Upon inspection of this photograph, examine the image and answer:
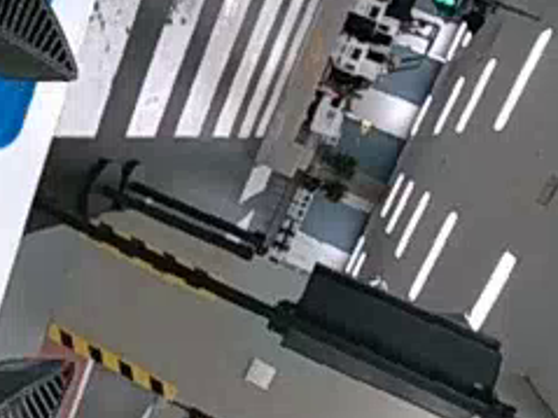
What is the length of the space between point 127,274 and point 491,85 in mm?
6743

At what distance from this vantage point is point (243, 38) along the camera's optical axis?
12.779ft

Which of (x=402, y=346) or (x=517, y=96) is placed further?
(x=517, y=96)

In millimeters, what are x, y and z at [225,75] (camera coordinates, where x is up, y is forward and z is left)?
(1009, 3836, 412)

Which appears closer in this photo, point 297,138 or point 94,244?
point 94,244

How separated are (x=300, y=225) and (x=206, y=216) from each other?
11.099 m

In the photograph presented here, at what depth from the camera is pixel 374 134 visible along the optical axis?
13271mm

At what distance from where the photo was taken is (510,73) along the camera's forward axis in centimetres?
698.1

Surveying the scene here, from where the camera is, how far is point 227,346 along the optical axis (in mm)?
2564

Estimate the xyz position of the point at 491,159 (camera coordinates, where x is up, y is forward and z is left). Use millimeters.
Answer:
(577, 6070, -2498)

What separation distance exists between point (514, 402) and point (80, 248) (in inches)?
96.71

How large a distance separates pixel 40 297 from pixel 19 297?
0.189 metres

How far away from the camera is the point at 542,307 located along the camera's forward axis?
11.276ft

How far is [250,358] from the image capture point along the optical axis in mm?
2554

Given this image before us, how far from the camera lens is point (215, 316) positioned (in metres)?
2.562

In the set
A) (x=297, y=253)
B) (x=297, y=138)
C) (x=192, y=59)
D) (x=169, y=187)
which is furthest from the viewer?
(x=297, y=253)

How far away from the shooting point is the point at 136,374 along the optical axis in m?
2.633

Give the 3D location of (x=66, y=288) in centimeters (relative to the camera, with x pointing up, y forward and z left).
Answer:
(-42.6, 264.6, 114.1)

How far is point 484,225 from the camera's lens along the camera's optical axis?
17.374 ft

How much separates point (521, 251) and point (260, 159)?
12.253 ft

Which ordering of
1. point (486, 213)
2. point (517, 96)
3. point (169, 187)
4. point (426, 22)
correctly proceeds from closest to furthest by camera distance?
1. point (169, 187)
2. point (486, 213)
3. point (517, 96)
4. point (426, 22)

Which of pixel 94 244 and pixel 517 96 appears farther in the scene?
pixel 517 96

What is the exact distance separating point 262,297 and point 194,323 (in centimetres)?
37.4
